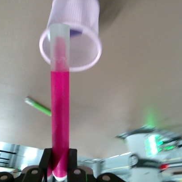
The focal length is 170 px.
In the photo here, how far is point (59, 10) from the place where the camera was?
0.786ft

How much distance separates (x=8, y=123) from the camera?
2.603 ft

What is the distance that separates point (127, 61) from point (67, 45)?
296 mm

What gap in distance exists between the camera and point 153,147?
2.458ft

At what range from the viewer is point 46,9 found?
0.299 metres

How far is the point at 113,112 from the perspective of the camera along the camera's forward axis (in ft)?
2.069

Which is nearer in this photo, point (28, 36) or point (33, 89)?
point (28, 36)

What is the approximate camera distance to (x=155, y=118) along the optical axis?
66.1 cm

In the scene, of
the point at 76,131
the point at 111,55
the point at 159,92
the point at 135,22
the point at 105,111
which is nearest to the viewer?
the point at 135,22

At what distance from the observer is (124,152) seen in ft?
3.636

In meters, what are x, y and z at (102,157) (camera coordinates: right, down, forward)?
(0.086, 0.493, 1.282)

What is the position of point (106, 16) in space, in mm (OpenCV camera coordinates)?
(26, -130, 310)

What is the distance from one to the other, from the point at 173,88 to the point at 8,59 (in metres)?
0.439

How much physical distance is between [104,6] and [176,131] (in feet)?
2.112

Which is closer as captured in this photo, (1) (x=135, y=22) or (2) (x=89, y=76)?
(1) (x=135, y=22)

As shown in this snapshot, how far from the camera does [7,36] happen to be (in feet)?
1.146

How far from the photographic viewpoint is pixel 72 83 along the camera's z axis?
1.604 ft

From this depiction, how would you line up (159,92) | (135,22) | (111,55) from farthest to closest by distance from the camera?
(159,92) > (111,55) > (135,22)

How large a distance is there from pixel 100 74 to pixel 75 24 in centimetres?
23.8

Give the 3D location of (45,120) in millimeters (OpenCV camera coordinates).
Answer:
(-198, 127, 729)

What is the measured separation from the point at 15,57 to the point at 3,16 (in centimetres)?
11.1

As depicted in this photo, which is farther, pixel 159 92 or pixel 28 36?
pixel 159 92

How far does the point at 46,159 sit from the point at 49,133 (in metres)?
0.797
